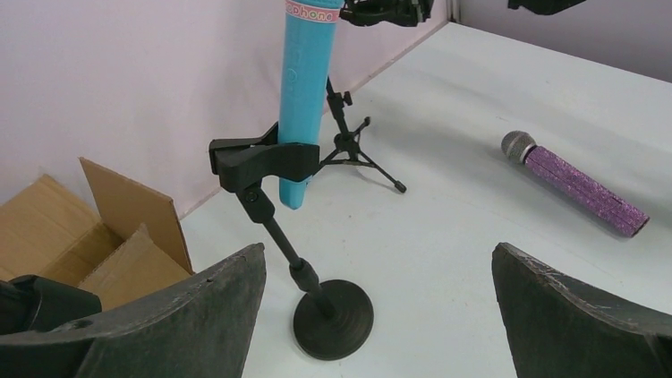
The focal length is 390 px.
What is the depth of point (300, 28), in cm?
25.2
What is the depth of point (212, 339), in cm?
10.2
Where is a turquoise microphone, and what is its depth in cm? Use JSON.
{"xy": [314, 22], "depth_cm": 25.0}
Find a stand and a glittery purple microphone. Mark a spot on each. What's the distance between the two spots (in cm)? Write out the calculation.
Stand: pixel (338, 99), depth ≈ 60.0 cm
Glittery purple microphone: pixel (551, 168), depth ≈ 58.1 cm
Gap across the image ≈ 34.2 cm
Depth gap = 60.0 − 58.1 = 1.9 cm
Total distance = √(gap across the image² + depth gap²) = √(34.2² + 1.9²) = 34.3 cm
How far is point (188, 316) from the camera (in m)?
0.090
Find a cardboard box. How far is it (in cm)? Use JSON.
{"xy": [114, 262], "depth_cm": 36.1}
